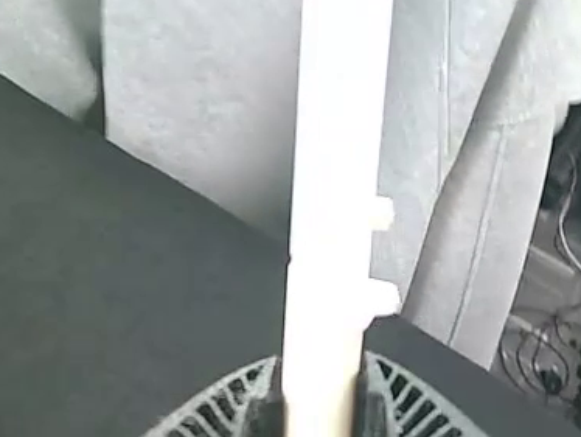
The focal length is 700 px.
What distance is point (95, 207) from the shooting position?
47.0 cm

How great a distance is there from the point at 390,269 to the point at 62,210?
0.742 feet

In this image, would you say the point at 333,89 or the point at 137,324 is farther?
the point at 137,324

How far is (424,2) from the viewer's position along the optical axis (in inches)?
17.38

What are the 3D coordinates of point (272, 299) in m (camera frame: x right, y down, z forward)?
(-0.011, 0.052, 0.452)

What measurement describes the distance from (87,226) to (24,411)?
0.416ft

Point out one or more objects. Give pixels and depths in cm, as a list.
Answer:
- white pen (333, 140): 11.4 cm

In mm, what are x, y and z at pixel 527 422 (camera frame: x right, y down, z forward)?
(150, 129, 430)

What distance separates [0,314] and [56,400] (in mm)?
62

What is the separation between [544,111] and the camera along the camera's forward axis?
466 millimetres

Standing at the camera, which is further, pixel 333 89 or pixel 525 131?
pixel 525 131

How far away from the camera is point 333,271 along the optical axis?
0.388ft

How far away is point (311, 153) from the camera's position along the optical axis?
116 millimetres

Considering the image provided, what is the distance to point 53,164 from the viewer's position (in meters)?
0.487

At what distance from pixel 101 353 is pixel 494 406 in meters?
0.240

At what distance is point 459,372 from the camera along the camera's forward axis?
1.454ft

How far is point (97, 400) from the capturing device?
38.6 cm
